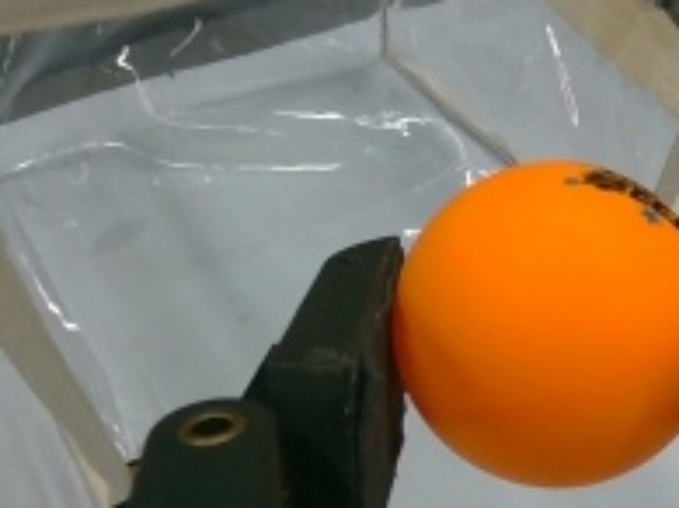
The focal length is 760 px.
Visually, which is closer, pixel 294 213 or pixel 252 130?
pixel 294 213

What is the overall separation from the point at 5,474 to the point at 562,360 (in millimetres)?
291

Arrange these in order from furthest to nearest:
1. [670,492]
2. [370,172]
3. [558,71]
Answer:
[558,71]
[370,172]
[670,492]

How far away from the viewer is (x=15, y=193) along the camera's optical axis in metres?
0.392

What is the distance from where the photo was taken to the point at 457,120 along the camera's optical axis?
1.381ft

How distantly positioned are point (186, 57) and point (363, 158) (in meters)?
0.114

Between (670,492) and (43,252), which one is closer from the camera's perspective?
(670,492)

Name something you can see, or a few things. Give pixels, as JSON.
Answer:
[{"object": "held ball", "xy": [555, 321]}]

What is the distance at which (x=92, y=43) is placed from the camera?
0.386 meters

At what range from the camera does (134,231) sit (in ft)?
1.243

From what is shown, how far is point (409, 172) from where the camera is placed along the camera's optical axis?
39.9 centimetres

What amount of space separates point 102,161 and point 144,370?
12.3 cm

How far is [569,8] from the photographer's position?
49.3 cm

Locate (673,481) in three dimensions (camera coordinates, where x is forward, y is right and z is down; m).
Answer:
(0.293, 0.138, 0.095)

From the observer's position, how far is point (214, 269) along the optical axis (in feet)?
1.195

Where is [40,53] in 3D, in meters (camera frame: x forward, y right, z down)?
(0.372, -0.132, -0.090)

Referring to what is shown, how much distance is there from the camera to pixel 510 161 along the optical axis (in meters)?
0.400
